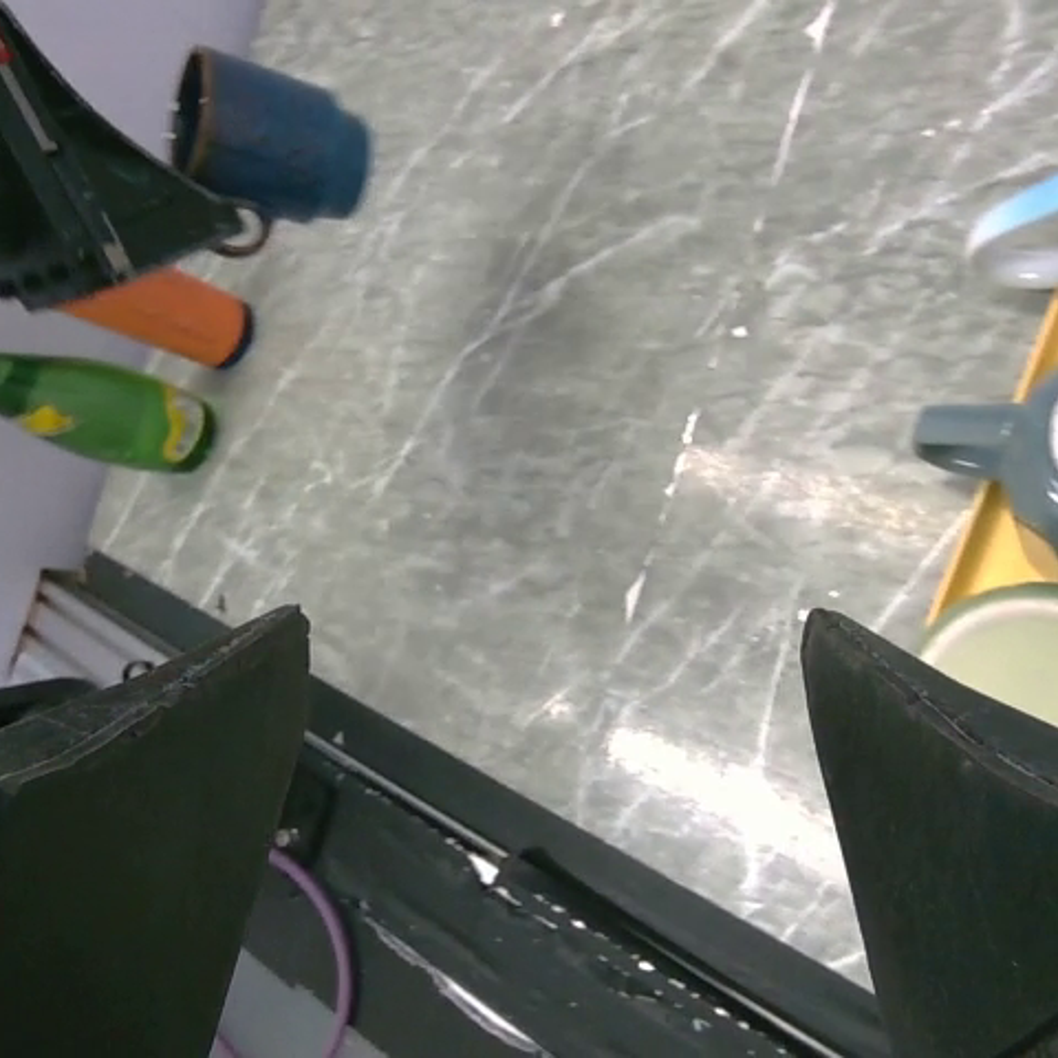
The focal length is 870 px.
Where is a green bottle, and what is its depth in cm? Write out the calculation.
Position in the image: (120, 417)
Opposite edges: (44, 440), (64, 361)
Size in the image = sqrt((64 - 44)**2 + (440 - 361)**2) = 81 px
Physical size ~ 5.3 cm
Distance from the camera = focal length * physical size / size in the image = 870 * 5.3 / 81 = 56.9 cm
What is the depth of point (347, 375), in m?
0.571
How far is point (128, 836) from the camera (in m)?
0.092
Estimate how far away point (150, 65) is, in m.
0.685
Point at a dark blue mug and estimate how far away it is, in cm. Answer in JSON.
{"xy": [263, 137], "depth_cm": 37.8}
